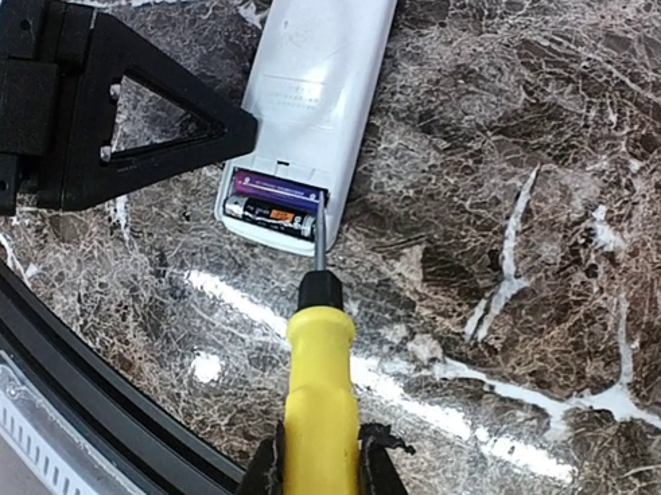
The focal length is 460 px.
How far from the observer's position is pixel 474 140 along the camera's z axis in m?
0.174

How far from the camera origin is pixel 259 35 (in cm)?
20.5

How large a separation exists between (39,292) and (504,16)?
0.301 metres

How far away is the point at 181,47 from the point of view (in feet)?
0.723

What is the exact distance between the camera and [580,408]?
6.26 inches

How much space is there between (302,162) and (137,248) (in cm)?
10.6

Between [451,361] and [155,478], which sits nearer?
[451,361]

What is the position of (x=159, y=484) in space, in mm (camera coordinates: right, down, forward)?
(-94, 134, 223)

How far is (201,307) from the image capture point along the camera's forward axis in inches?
8.38

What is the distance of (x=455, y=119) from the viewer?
17.7cm

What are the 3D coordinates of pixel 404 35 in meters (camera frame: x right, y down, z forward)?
(0.032, -0.091, 0.183)

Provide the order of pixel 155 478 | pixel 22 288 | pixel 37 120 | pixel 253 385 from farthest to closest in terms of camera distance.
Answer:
pixel 22 288 → pixel 155 478 → pixel 253 385 → pixel 37 120

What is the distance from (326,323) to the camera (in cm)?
11.7

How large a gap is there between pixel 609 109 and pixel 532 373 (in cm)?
10.9

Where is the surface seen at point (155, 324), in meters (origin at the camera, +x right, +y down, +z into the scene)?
(-0.089, 0.040, 0.222)

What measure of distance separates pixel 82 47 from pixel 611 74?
194 millimetres

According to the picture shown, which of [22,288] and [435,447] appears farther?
[22,288]

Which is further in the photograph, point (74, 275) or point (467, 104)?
point (74, 275)

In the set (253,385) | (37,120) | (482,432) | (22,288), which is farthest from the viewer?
(22,288)

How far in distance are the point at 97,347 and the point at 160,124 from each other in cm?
13.0

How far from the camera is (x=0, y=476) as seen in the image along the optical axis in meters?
0.273

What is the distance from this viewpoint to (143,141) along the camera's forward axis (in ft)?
0.744

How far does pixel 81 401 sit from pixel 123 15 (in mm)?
236
